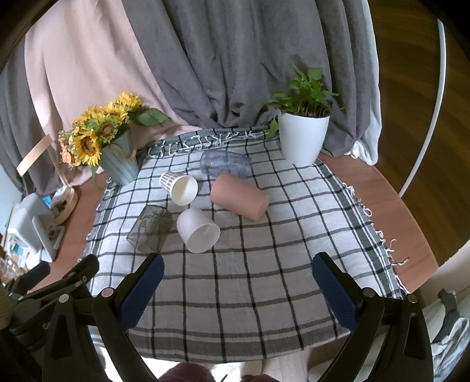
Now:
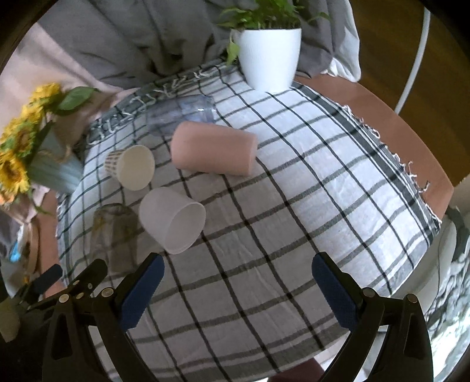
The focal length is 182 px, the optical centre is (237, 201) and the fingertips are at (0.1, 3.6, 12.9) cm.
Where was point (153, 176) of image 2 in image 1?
[193, 200]
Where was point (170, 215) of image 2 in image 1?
[195, 227]
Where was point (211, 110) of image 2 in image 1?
[247, 168]
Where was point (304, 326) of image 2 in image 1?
[256, 331]
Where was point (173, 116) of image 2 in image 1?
[219, 163]
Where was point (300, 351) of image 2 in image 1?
[246, 349]
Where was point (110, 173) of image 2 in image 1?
[163, 186]
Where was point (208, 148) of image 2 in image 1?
[235, 195]
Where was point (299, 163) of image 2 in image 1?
[294, 222]
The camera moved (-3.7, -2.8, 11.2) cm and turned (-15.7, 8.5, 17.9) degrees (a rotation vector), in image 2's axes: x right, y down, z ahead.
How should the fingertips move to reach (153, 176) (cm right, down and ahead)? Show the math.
Same point in image 1: (193, 200)
Lens distortion: small
Corrected for the turn = (193, 200) rotated by (15.7, -8.5, -17.9) degrees = (155, 168)
Shift in y = 168 − 176 = -8 px, too small to triangulate
Depth ≈ 28.5 cm
Right of the camera ≈ -14.5 cm
Down from the camera ≈ -4.4 cm
Offset = (right, down, depth) − fingertips = (-14.5, -4.4, 28.5) − (0.1, 3.6, 12.9) = (-14.6, -8.0, 15.6) cm
Is that point where the fingertips would close? no
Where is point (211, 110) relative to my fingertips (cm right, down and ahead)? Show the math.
Same point in image 1: (247, 168)
Lens distortion: too large to triangulate
Depth ≈ 28.3 cm
Right of the camera ≈ -4.4 cm
Down from the camera ≈ -15.9 cm
Offset = (right, down, depth) − fingertips = (-4.4, -15.9, 28.3) − (0.1, 3.6, 12.9) = (-4.5, -19.5, 15.4) cm
Is that point where the fingertips would close? no
